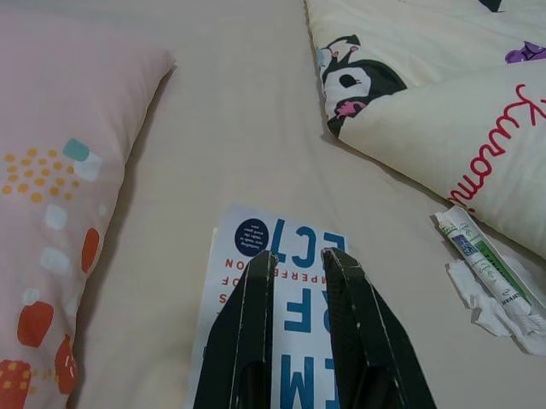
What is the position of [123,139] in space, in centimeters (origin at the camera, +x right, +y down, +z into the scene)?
(-16.5, -7.0, 37.6)

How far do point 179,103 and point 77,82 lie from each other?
5.77 inches

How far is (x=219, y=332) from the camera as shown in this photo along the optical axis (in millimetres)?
74

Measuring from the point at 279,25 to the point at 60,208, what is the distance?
48.0 cm

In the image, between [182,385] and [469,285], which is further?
[469,285]

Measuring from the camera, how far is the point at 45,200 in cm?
28.4

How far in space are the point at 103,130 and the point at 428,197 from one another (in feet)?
1.227

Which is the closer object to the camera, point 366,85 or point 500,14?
point 366,85

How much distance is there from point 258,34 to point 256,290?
590 mm

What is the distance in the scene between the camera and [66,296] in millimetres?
280

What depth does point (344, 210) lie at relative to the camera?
0.407 meters

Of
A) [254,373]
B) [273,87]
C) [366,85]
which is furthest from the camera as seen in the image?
[273,87]

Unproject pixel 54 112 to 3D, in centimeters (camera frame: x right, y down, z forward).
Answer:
(-21.2, -8.8, 33.3)

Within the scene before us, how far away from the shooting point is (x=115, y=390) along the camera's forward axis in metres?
0.302

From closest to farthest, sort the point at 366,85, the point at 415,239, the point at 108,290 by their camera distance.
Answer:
1. the point at 108,290
2. the point at 415,239
3. the point at 366,85

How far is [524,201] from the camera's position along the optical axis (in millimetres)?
352

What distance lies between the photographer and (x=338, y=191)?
422mm

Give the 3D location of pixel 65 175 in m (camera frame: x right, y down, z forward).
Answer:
(-0.185, -0.025, 0.305)

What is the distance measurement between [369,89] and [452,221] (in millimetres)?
189

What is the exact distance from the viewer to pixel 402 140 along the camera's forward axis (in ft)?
1.296

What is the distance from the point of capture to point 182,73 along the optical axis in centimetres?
52.6

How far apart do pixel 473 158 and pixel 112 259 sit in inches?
15.56

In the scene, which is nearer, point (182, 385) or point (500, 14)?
point (182, 385)
